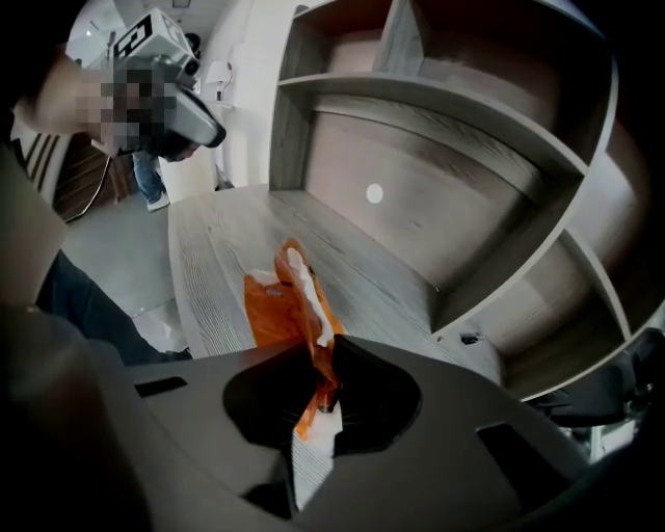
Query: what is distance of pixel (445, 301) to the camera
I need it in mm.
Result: 311 millimetres
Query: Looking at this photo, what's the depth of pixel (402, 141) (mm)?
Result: 271 millimetres
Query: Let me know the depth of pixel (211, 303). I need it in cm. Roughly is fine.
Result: 20 centimetres
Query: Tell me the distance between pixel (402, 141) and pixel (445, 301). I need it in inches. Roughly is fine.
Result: 15 inches
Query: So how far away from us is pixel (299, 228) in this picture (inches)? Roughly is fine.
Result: 15 inches
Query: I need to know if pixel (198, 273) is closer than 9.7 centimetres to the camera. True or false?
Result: False
